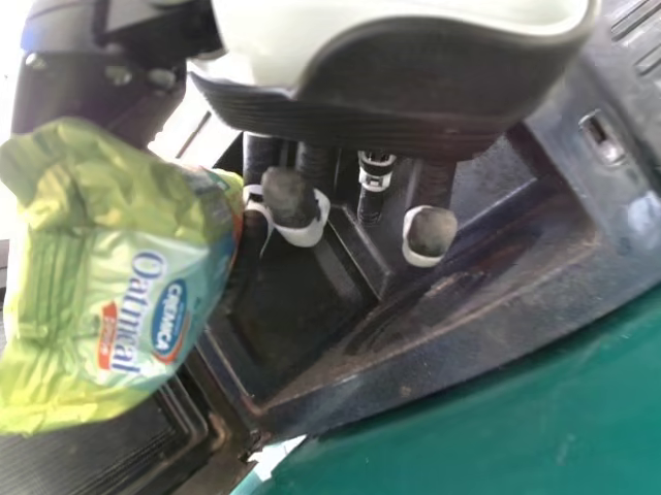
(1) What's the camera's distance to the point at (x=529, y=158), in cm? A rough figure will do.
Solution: 41 centimetres
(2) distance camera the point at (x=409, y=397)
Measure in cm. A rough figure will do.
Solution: 23 centimetres
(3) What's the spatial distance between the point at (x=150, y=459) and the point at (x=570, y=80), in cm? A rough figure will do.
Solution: 37 centimetres
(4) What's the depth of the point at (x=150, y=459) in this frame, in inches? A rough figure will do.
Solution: 9 inches
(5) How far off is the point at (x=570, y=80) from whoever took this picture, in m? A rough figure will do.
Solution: 0.14 metres
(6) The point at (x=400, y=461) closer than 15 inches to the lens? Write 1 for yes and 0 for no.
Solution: 1
